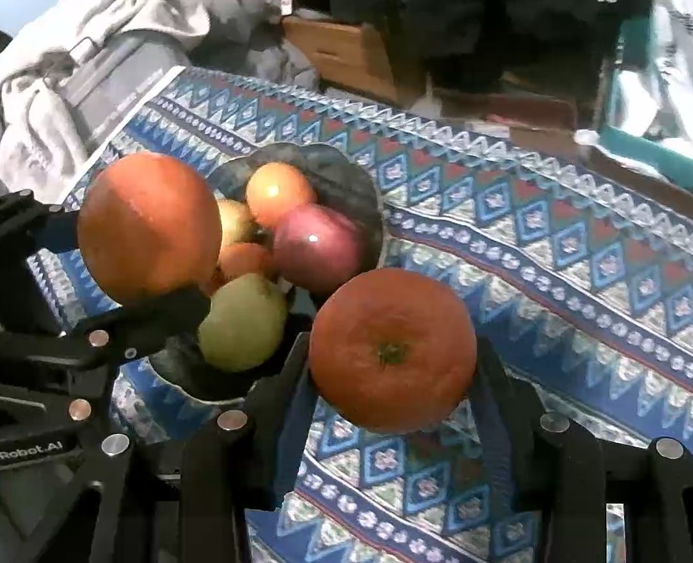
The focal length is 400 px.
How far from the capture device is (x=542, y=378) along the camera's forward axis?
0.250m

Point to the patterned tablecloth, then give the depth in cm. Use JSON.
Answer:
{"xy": [636, 293], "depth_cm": 24.9}

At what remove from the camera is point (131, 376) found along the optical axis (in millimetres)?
343

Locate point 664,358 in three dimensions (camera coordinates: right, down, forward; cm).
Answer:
(23.4, 6.5, 22.7)

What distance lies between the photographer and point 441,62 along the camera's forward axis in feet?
2.377

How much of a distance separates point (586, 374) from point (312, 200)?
257mm

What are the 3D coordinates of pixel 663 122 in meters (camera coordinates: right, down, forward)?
(0.382, -0.188, 0.347)

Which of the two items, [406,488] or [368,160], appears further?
[368,160]

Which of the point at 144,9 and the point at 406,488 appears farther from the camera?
the point at 144,9

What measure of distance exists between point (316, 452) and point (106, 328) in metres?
0.183

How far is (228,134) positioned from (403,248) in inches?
11.12

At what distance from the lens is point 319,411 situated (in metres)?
0.280

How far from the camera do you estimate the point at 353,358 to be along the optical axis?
0.309ft

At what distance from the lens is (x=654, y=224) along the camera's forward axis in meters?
0.248

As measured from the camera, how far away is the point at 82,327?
0.112m

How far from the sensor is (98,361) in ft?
0.351

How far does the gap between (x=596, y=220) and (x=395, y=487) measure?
0.814 ft

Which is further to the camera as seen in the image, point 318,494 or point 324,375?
point 318,494
